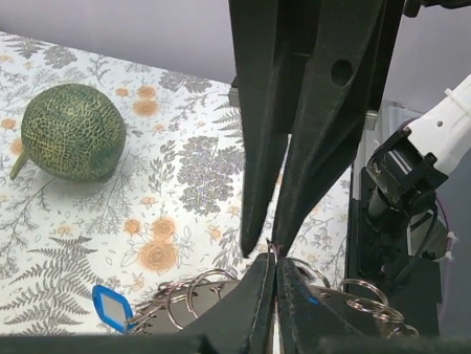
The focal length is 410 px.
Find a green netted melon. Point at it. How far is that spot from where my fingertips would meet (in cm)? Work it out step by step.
Where the fingertips would meet: pixel (275, 264), depth ≈ 14.9 cm
Green netted melon: pixel (72, 129), depth ≈ 46.6 cm
Ahead = object depth - fingertip depth = 46.6 - 14.9 = 31.7 cm
Right of the fingertips ≈ -23.5 cm
Down from the fingertips ≈ -11.5 cm
Distance = sqrt(ahead^2 + right^2 + down^2) = sqrt(31.7^2 + (-23.5)^2 + (-11.5)^2) = 41.1 cm
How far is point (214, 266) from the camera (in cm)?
51.0
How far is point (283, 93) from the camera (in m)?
0.167
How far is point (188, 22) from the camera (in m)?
0.700
